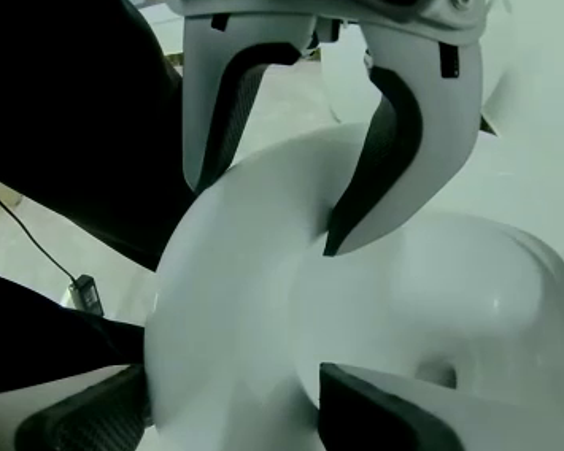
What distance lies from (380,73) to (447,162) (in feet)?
0.134

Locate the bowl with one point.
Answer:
(491, 305)

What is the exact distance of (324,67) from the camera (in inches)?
31.31

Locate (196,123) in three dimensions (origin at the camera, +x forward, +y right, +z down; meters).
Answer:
(0.103, -0.038, -0.048)

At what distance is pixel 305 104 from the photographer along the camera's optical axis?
1.042 meters

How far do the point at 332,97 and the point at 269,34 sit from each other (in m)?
0.907

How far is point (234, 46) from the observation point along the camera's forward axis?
81 mm

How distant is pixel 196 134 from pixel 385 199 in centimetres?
8.9

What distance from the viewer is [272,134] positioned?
0.898 m

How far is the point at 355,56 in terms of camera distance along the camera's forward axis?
679mm

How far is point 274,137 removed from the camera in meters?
0.887

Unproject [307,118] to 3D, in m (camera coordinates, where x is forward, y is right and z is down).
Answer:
(0.971, 0.112, -0.439)

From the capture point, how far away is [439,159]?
0.087 metres

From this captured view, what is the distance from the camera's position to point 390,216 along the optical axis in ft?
0.355

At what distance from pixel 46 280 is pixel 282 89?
1.292 metres
